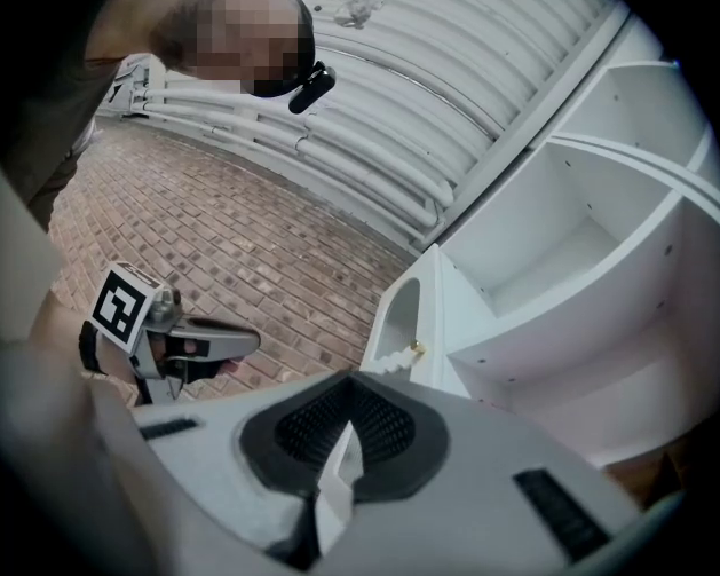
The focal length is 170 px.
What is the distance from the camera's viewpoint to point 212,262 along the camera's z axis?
1.766 feet

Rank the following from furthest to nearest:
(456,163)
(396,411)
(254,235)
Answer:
(456,163) > (254,235) > (396,411)

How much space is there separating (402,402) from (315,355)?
553 millimetres

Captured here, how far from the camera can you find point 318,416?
0.075 m

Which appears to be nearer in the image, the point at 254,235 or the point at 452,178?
the point at 254,235

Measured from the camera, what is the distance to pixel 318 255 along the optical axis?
0.805m

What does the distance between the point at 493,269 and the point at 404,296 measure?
0.947 ft

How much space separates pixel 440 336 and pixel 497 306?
335 millimetres

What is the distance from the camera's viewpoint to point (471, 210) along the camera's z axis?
1.033 metres

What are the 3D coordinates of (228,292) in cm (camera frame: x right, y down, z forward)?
(-46.6, 1.6, 52.2)

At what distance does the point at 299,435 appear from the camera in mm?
62

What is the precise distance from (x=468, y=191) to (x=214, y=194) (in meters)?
1.532

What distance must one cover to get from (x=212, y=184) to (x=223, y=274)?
66.2 cm

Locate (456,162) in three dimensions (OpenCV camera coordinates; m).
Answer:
(0.697, -0.905, 0.995)

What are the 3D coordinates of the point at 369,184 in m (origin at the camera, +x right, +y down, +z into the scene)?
(0.056, -0.603, 0.923)

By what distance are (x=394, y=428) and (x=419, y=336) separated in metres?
0.271

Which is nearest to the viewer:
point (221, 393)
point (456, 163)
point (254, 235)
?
point (221, 393)

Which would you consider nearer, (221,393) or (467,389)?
(467,389)

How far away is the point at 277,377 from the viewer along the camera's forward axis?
0.469m

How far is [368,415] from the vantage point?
3.33 inches

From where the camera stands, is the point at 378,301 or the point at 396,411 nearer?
the point at 396,411

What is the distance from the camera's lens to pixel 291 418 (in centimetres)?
5.9

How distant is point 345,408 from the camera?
3.85 inches
